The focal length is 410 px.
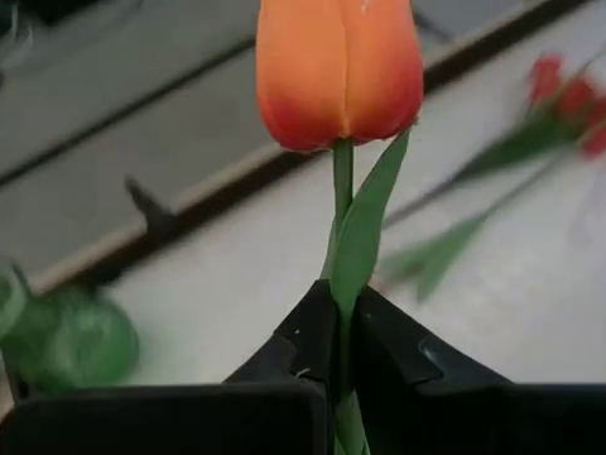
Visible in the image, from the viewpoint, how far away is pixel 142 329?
1.141ft

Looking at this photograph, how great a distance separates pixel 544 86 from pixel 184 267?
388 mm

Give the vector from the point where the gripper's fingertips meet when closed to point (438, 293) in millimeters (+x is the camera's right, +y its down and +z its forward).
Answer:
(100, 34, 223)

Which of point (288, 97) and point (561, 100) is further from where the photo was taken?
point (561, 100)

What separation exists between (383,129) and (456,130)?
357mm

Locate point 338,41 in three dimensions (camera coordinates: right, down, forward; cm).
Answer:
(0.7, -3.9, 8.6)

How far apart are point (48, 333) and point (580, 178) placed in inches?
17.31

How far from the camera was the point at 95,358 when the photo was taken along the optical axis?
28.2 cm

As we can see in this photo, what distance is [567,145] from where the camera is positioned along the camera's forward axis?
1.255 feet

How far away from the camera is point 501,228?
0.354 m

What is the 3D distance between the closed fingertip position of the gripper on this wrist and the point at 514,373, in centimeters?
25.0

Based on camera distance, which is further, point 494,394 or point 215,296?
point 215,296

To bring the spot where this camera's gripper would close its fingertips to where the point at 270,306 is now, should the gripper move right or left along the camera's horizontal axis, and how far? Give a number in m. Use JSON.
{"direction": "left", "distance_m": 0.038}

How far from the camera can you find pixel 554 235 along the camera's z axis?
13.54 inches

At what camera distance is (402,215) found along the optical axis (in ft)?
1.220

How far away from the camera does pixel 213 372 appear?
1.056 ft

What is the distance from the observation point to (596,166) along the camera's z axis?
1.218ft

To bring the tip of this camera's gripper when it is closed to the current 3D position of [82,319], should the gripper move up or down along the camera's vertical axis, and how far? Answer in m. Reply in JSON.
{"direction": "down", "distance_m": 0.042}

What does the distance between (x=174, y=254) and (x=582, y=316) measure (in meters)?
0.344

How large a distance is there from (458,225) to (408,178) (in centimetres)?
6.6

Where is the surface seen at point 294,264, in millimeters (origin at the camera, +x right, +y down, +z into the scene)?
(-7, 33, 361)

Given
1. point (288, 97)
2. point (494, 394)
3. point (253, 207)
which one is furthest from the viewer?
point (253, 207)

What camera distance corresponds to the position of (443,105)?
0.431m

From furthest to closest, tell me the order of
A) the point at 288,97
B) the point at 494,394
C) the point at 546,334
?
the point at 546,334 → the point at 288,97 → the point at 494,394

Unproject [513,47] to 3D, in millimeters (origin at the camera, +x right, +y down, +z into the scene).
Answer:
(237, -203, 459)

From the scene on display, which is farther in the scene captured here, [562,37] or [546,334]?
[562,37]

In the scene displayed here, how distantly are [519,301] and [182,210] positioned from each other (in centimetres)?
30.2
